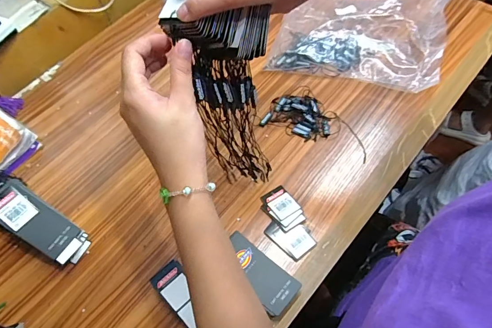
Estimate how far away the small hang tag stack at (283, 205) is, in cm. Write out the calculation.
Edge pixels: (268, 192), (300, 224)
Actual size ≈ 6.4 cm
Size in pixels = √((300 - 268)² + (224 - 192)²) = 45 px
Focal length ≈ 350 px
Distance = focal length · actual size / size in pixels = 350 · 6.4 / 45 = 49.8 cm
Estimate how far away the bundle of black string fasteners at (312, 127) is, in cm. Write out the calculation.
Edge pixels: (260, 119), (367, 157)
Actual size ≈ 18.1 cm
Size in pixels = √((367 - 260)² + (157 - 119)²) = 114 px
Distance = focal length · actual size / size in pixels = 350 · 18.1 / 114 = 55.6 cm
